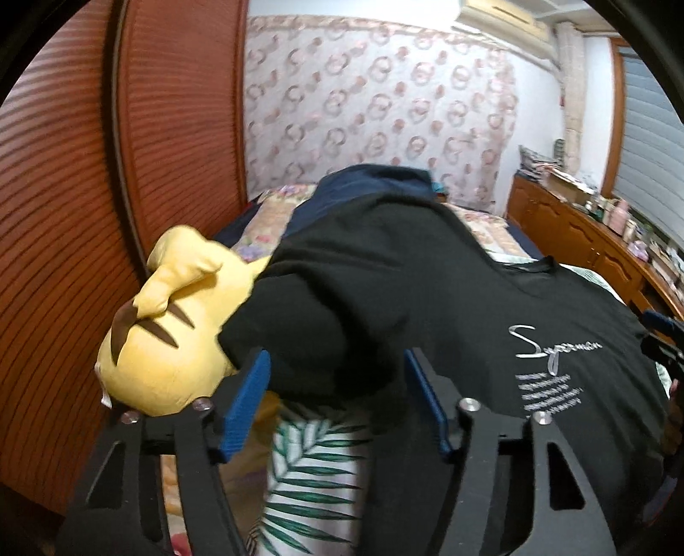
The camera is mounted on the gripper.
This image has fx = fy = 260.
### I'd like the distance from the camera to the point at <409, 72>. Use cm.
135.1 cm

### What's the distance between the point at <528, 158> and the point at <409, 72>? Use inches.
45.6 in

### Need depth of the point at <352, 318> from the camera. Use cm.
16.8 cm

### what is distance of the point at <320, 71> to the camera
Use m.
1.400 m

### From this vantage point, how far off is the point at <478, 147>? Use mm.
1598 mm

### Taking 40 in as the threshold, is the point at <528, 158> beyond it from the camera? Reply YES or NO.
YES

